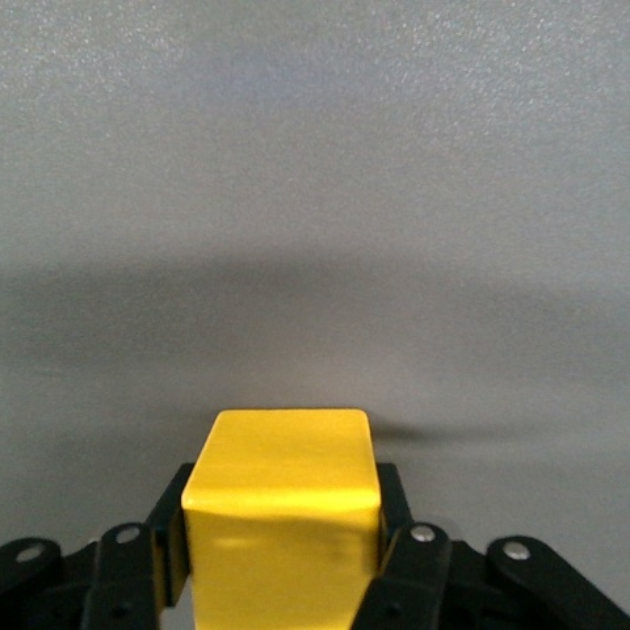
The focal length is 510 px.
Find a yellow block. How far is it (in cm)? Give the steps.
Location: (281, 479)
Edge pixels: (184, 519), (383, 519)
Apparent size = 383 - 184 = 199 px
Real size ≈ 4.7 cm
Depth = focal length · real size / apparent size = 510 · 4.7 / 199 = 12.0 cm
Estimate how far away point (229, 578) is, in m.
0.123
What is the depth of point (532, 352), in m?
0.164
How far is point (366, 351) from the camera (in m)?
0.164
